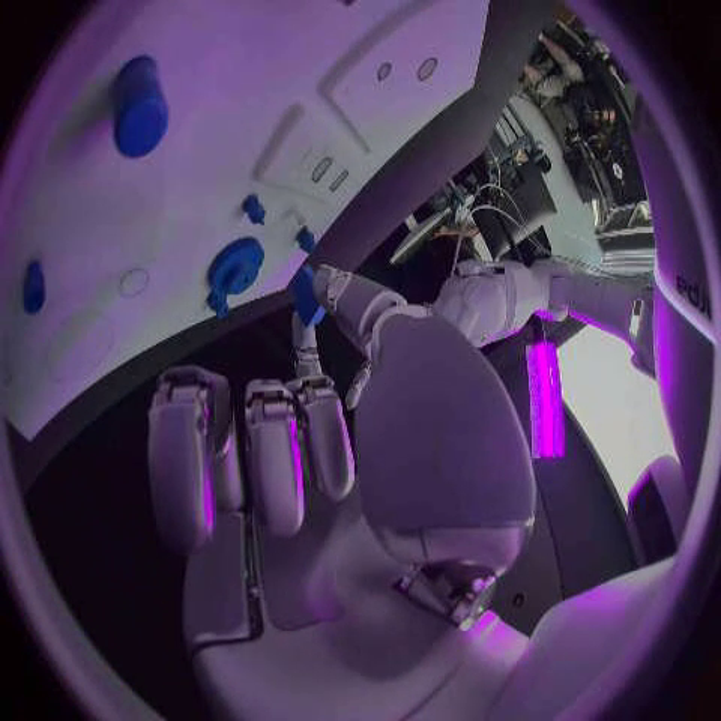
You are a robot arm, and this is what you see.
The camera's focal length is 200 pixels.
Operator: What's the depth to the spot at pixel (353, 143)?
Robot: ~14.8 cm
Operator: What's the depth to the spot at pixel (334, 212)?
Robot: ~25.3 cm
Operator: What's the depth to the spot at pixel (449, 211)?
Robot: ~121.6 cm
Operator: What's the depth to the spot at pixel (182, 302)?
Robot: ~15.1 cm
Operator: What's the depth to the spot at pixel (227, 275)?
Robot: ~16.8 cm
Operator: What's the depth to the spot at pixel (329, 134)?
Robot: ~12.3 cm
